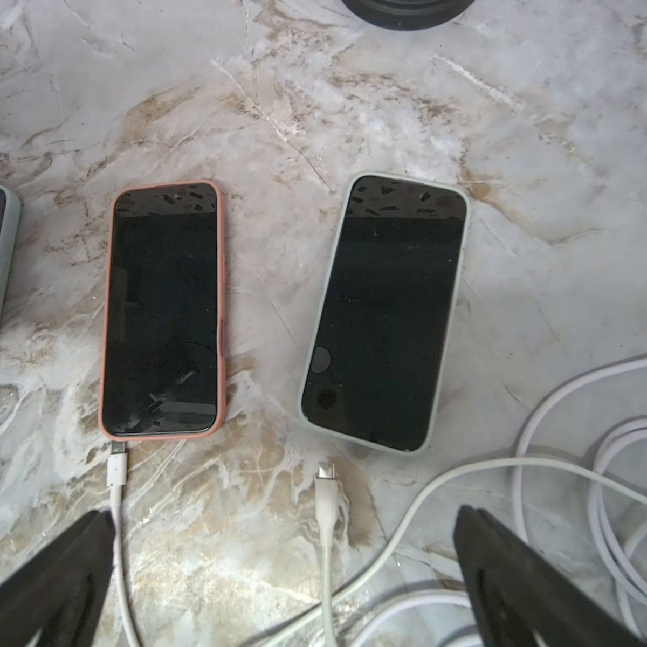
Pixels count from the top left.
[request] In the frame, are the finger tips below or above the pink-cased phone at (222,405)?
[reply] Below
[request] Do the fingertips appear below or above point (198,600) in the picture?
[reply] Above
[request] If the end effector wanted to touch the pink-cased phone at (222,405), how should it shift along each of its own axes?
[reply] Left by 3.9 centimetres, down by 4.4 centimetres and forward by 10.2 centimetres
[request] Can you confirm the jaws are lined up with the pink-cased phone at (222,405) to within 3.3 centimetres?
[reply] No
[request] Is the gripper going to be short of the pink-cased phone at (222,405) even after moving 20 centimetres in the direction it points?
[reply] No
